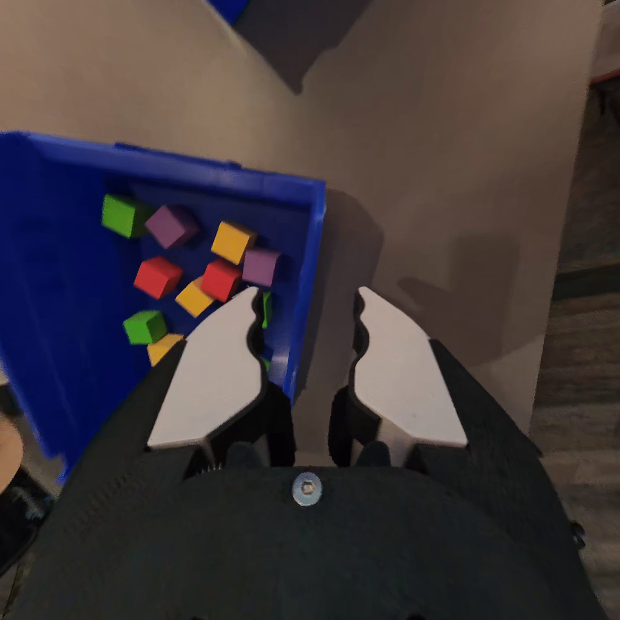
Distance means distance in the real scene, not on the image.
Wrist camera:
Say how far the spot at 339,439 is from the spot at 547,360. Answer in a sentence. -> It's about 1163mm.
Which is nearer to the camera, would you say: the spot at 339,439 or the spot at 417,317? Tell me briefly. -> The spot at 417,317, by the look of it.
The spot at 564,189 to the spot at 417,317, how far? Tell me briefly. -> Around 141mm, point to point.
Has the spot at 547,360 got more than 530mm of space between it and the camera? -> yes
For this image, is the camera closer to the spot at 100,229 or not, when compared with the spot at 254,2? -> no
